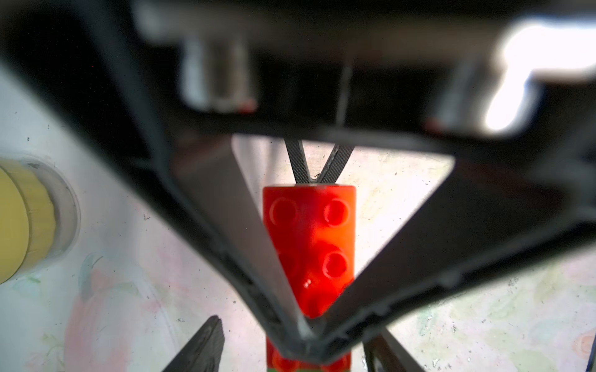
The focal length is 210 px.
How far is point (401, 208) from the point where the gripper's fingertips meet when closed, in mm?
154

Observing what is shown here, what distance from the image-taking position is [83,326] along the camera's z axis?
8.95 inches

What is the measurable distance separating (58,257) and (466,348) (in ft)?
1.380

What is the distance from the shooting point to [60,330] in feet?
0.752

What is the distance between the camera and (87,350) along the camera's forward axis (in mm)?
231

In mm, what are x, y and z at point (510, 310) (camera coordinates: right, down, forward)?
(218, 104, 207)

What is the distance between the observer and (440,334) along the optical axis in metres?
0.212

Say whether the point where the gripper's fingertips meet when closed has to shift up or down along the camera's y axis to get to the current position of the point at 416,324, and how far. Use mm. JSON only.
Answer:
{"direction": "down", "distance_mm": 69}

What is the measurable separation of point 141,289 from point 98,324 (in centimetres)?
6.5

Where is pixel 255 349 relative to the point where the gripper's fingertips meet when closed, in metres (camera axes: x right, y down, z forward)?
(-0.038, 0.099, 0.126)

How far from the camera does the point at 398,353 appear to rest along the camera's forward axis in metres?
0.069

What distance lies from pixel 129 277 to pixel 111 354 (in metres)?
0.090

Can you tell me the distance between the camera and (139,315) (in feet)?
0.731

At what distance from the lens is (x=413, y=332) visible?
21.3 cm

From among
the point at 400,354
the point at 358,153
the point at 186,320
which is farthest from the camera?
the point at 186,320

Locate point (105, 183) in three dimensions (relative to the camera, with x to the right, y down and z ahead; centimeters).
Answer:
(-18.6, -1.4, 20.8)

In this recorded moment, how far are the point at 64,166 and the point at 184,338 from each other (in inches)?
8.06

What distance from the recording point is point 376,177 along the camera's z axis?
0.648 feet

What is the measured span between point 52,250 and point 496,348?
438 millimetres

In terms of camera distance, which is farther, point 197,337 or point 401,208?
point 401,208

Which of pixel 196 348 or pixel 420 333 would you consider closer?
pixel 196 348

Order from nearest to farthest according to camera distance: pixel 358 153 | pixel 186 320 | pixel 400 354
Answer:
pixel 400 354
pixel 358 153
pixel 186 320

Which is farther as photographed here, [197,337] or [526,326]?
[526,326]

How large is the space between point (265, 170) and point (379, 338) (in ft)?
0.505

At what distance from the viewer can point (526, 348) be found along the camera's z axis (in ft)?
0.691

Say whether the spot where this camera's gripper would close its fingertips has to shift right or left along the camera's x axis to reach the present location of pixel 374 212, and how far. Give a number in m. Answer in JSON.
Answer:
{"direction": "right", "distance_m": 0.079}

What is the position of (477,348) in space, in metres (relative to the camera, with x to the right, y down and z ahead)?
(0.191, 0.142, 0.212)
